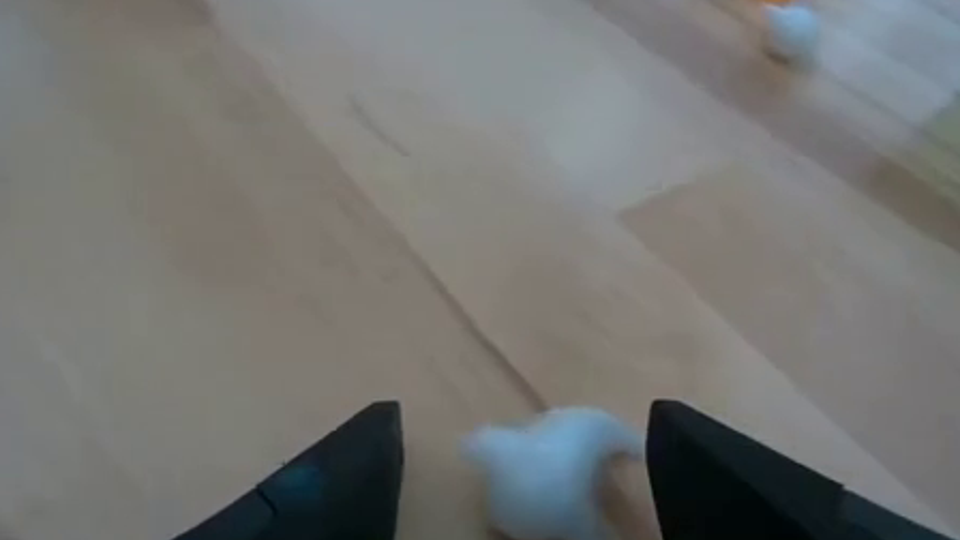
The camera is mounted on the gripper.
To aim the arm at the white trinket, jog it 0.3 cm to the right and 0.8 cm down.
